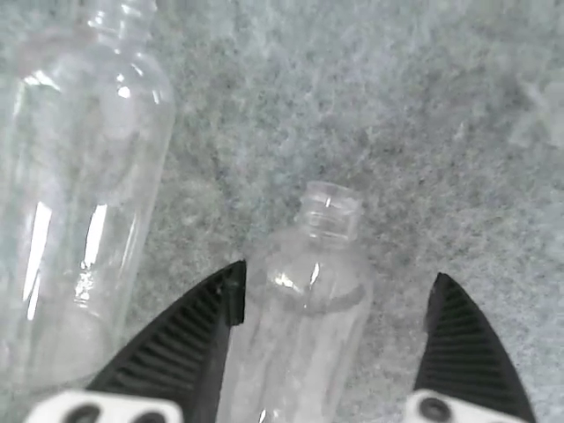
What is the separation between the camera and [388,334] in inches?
6.76

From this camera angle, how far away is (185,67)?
131 mm

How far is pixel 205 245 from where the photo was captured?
150mm

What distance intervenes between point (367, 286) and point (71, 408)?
11.5 cm

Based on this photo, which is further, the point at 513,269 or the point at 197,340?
the point at 513,269

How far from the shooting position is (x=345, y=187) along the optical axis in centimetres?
14.9

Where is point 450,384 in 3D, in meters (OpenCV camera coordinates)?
(0.033, 0.036, 0.083)

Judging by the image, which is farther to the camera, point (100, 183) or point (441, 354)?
point (100, 183)

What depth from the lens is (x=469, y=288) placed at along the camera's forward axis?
0.169 m

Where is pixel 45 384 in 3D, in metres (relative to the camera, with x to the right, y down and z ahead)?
(-0.098, 0.069, 0.159)

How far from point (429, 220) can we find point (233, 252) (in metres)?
0.078

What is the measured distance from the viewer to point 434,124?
146 mm

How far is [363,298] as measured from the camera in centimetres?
16.3

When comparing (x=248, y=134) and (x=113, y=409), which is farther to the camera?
(x=248, y=134)

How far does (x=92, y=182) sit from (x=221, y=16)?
71 millimetres

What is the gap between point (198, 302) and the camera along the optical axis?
0.109 m

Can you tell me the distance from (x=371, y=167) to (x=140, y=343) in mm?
98

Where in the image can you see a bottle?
(309, 303)
